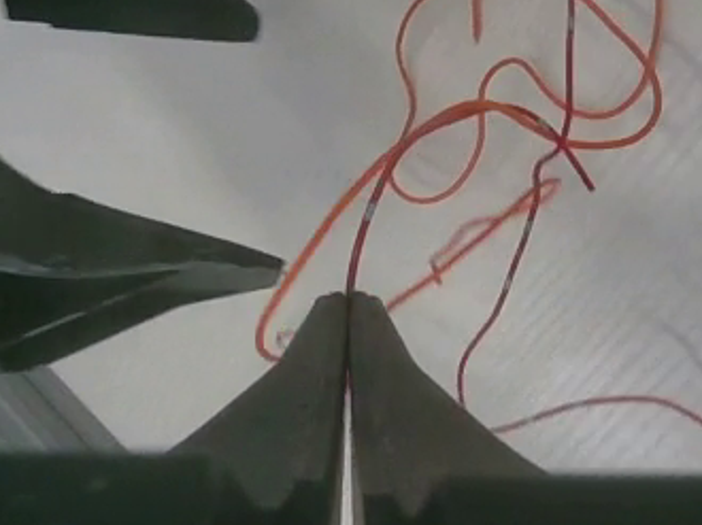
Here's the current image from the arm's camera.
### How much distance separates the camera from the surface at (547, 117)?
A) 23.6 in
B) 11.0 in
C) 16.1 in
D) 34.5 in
B)

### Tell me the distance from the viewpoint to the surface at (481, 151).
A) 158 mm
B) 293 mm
B)

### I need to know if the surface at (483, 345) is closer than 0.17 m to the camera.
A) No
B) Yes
A)

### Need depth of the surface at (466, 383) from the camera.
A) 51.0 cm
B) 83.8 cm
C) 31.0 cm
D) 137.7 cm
C)

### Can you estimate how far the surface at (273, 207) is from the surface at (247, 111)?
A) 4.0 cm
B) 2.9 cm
A)

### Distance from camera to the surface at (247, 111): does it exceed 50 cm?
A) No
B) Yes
A)

